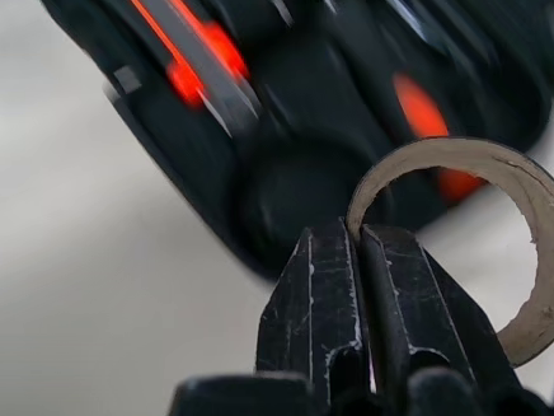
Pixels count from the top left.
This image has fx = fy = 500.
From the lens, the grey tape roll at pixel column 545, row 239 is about 0.098 m away.
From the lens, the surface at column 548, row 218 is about 0.097 m away.
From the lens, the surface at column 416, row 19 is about 0.197 m away.
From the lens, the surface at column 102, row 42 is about 0.191 m away.
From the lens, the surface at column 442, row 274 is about 0.077 m away.
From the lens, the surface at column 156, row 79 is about 0.188 m away.
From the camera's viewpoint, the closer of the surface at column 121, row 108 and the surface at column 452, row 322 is the surface at column 452, row 322.
